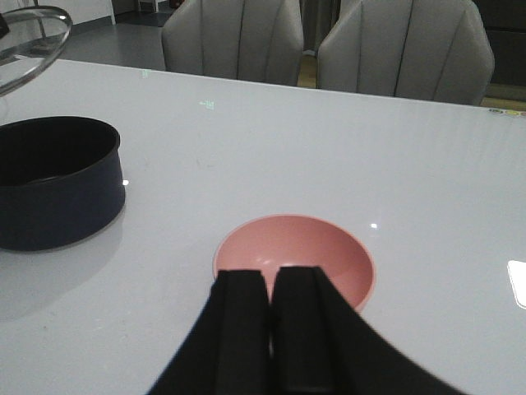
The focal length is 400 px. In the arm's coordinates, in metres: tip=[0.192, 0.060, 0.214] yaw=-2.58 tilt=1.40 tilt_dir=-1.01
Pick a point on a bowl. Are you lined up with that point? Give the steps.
Bowl: at (269, 243)
Where the gripper would land, going straight down: (270, 299)
Offset right in the picture ≈ 0.000 m
Offset up in the picture ≈ 0.229 m
Picture right, in the arm's axes = (cos(yaw), sin(yaw)) = (cos(-2.58), sin(-2.58)) = (-0.846, -0.533)
Picture up, in the arm's axes = (-sin(yaw), cos(yaw)) = (0.533, -0.846)
Move = offset right × picture right + offset up × picture up = 0.000 × (-0.846, -0.533) + 0.229 × (0.533, -0.846) = (0.122, -0.194) m
New position = tip + move = (0.192, 0.060) + (0.122, -0.194) = (0.314, -0.134) m
Length of the move = √(0.122² + (-0.194)²) = 0.229 m
Lined up (within 0.02 m)? 0.229 ≥ 0.02, so no
